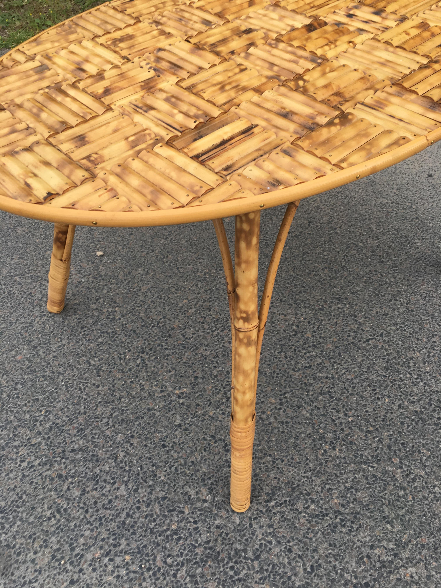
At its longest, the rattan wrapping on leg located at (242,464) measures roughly 0.18 m.
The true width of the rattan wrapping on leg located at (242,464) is 0.04 m.
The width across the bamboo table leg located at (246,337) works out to 0.06 m.
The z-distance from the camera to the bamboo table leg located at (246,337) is 1.47 m.
